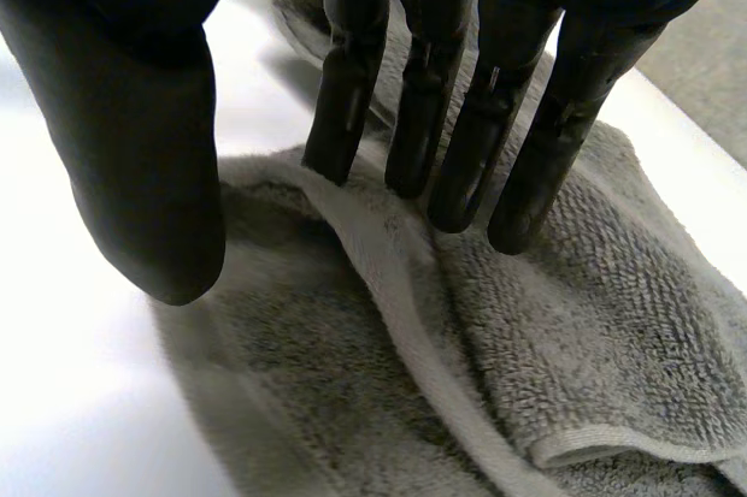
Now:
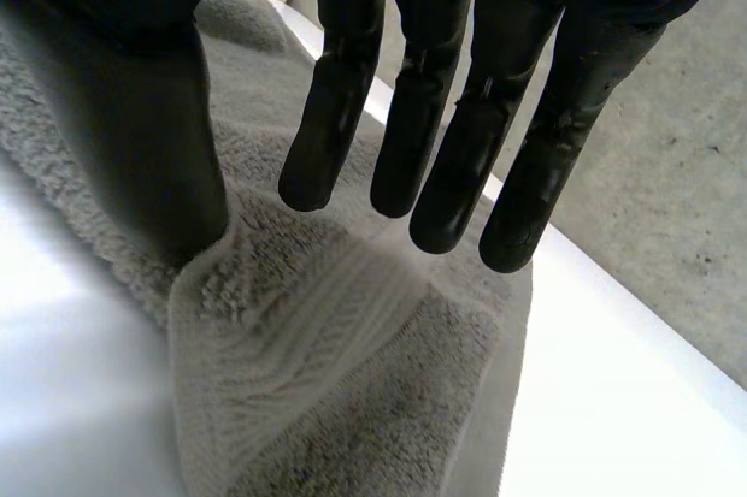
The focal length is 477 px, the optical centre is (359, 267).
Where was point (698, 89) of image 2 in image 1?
out of view
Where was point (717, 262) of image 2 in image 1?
out of view
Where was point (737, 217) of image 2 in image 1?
out of view
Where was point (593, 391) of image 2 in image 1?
out of view
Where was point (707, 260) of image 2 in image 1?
out of view
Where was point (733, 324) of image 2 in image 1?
out of view
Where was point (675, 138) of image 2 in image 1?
out of view
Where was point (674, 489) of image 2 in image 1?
out of view
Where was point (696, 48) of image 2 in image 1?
out of view
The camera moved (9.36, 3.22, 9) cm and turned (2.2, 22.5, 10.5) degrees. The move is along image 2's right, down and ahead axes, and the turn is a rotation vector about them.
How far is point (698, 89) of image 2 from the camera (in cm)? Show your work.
In image 1: out of view, so can't triangulate
Depth by eye ≈ 50.1 cm
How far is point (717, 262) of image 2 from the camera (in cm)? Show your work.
In image 1: out of view, so can't triangulate
Depth by eye ≈ 49.8 cm
